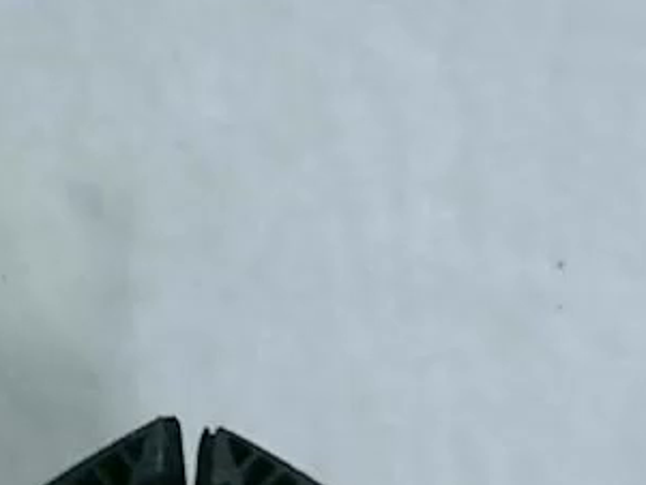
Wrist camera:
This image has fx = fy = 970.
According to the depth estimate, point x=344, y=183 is 14.8 centimetres from the camera.
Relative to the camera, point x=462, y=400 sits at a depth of 14.7 centimetres.
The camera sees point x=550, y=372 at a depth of 15.1 centimetres.
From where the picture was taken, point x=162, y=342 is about 14.0 centimetres away.
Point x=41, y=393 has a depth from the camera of 13.6 centimetres.
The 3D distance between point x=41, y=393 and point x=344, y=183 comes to 5.4 centimetres.
